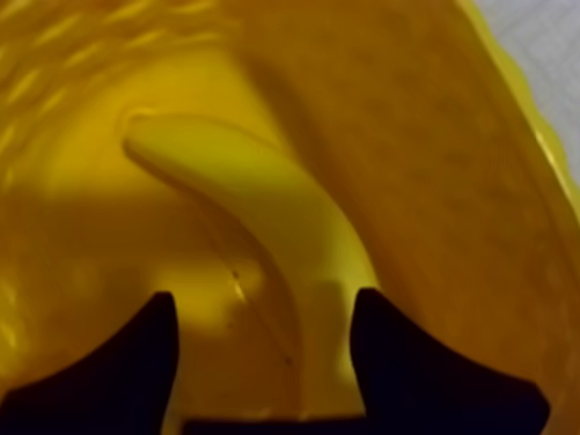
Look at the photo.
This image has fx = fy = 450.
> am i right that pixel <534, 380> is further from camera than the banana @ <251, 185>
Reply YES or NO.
NO
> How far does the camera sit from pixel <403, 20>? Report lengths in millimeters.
Maybe 104 mm.
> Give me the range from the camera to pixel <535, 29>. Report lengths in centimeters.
About 20.7 cm from the camera.
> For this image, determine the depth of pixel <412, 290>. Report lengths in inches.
Roughly 7.7 in.
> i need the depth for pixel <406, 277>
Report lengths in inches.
I'd estimate 7.7 in.
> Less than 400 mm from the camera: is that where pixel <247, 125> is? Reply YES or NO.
YES
